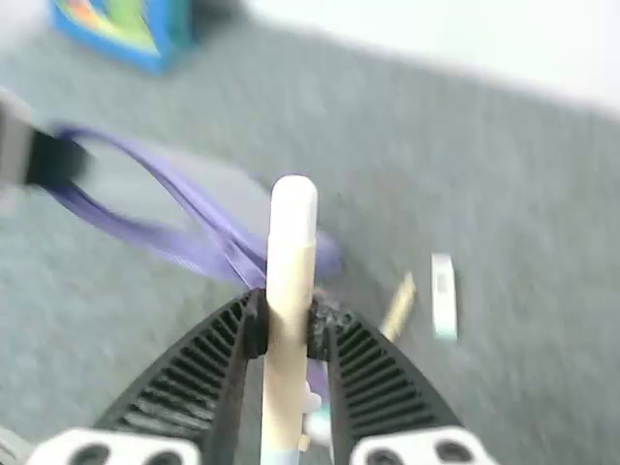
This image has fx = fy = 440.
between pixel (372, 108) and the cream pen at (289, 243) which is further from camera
pixel (372, 108)
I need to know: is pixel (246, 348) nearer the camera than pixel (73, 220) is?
Yes.
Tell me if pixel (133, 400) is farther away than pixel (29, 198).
No.
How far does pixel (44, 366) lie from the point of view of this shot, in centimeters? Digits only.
34.5
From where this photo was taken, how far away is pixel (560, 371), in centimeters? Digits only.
30.5
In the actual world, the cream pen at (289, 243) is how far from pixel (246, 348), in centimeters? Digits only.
2.9
